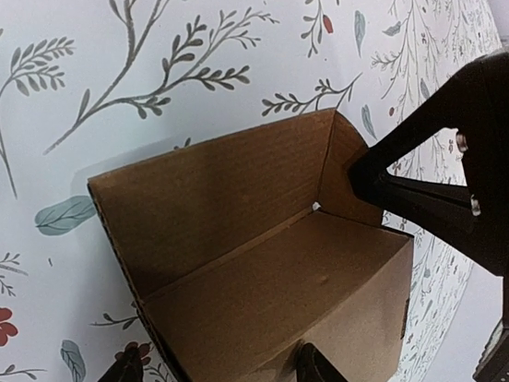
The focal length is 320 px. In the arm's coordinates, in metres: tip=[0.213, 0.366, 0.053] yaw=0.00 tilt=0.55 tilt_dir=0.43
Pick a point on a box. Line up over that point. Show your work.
Box: at (243, 270)
Going straight down, the gripper lands at: (219, 361)
Offset right in the picture ≈ 0.027 m
Offset up in the picture ≈ 0.017 m
Picture right, in the arm's axes = (cos(yaw), sin(yaw)) = (cos(0.00), sin(0.00)) = (1.000, 0.000)
Picture up, in the arm's axes = (-sin(yaw), cos(yaw)) = (0.000, 1.000)
Move = offset right × picture right + offset up × picture up = 0.027 × (1.000, 0.000) + 0.017 × (0.000, 1.000) = (0.027, 0.017) m
Goal = tip + move = (0.213, 0.366) + (0.027, 0.017) = (0.240, 0.383) m
Length of the move = √(0.027² + 0.017²) = 0.032 m
Lined up before moving (within 0.02 m)? 0.032 ≥ 0.02, so no
